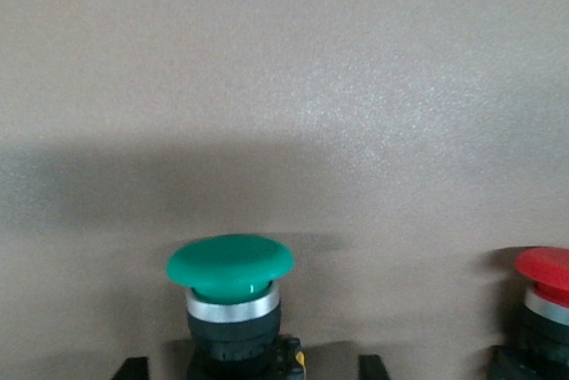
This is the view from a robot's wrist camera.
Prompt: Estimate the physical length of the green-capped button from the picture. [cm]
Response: roughly 3.7 centimetres

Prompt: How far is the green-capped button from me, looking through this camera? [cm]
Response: roughly 12.7 centimetres

